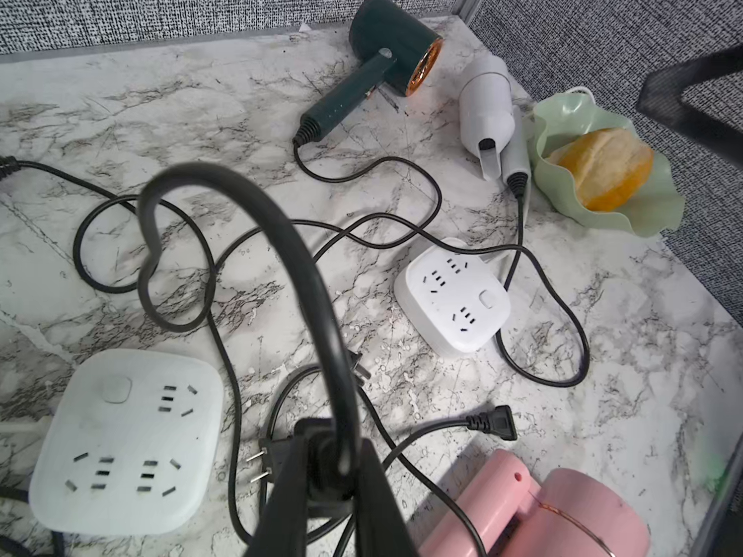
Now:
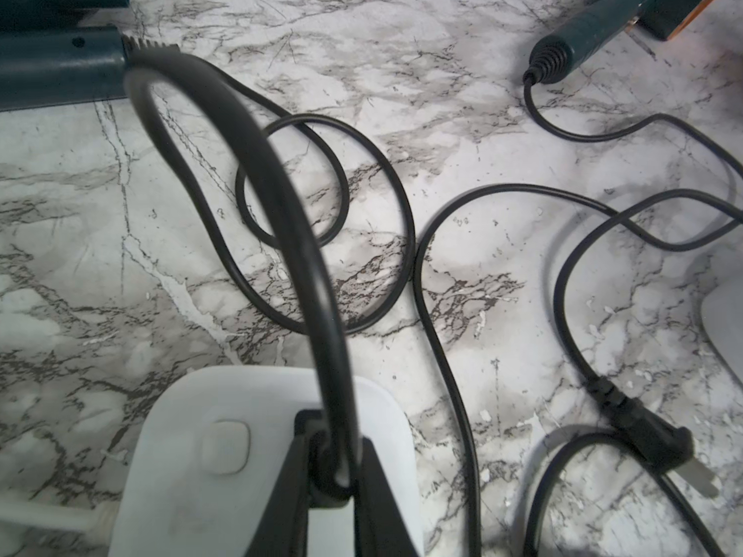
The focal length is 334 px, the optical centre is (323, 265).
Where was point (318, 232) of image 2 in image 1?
[138, 276]
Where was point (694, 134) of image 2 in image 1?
[413, 166]
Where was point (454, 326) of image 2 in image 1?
[234, 321]
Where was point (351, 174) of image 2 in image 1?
[164, 230]
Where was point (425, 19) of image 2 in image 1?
[226, 99]
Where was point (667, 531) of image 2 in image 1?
hidden
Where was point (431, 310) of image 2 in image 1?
[219, 313]
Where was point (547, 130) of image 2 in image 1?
[312, 177]
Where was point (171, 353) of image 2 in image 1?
[32, 374]
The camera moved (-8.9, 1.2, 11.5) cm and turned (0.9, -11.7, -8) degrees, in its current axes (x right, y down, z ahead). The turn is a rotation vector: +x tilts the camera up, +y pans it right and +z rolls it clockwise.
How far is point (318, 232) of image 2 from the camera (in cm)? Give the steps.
Match in image 1: (138, 276)
Lens distortion: small
Without the rotation = (138, 276) rotated by (-0.9, 11.7, 8) degrees = (219, 261)
Shift in x = 219 − 318 = -99 px
Pixels from centre = 219 − 323 = -104 px
Depth = (focal length × move right − pixels from centre × move ahead) / shift = (334 × (-8.9) − (-104) × 11.5) / (-99) = (-2972.6 − (-1196)) / (-99) = -1776.6 / (-99) = 17.9 cm
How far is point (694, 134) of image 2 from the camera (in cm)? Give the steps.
Match in image 1: (413, 166)
Lens distortion: small
Without the rotation = (413, 166) rotated by (-0.9, 11.7, 8) degrees = (505, 183)
Shift in x = 505 − 694 = -189 px
Pixels from centre = 505 − 323 = 182 px
Depth = (focal length × move right − pixels from centre × move ahead) / shift = (334 × (-8.9) − 182 × 11.5) / (-189) = (-2972.6 − 2093) / (-189) = -5065.6 / (-189) = 26.8 cm
